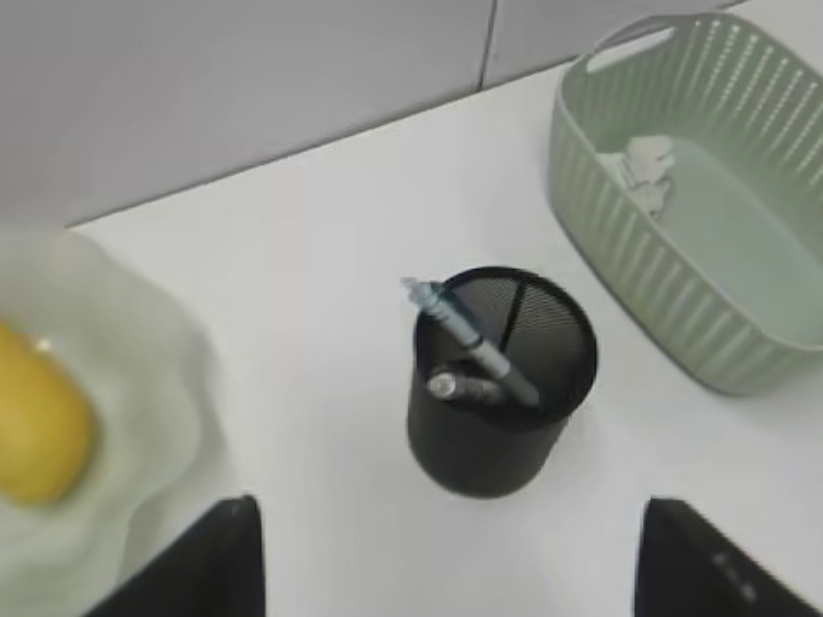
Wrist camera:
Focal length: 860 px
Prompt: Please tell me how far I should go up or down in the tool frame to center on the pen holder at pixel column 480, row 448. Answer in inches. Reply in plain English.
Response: It's 4.4 inches down in the gripper's frame.

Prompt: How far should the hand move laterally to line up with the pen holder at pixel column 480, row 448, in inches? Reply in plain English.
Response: 0.8 inches right, more or less.

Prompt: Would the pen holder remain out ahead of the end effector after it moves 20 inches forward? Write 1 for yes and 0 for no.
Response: 0

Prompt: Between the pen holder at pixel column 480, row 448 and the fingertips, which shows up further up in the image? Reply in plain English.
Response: In the image, the pen holder at pixel column 480, row 448 appears further up.

